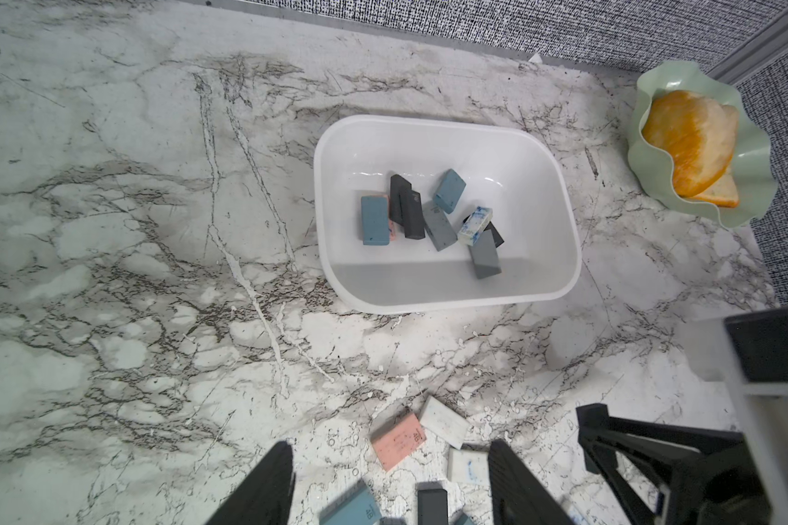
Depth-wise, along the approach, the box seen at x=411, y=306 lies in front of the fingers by 13.6 centimetres.
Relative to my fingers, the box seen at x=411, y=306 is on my right.
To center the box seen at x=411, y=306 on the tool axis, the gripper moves 2.0 centimetres to the right and 3.2 centimetres down.
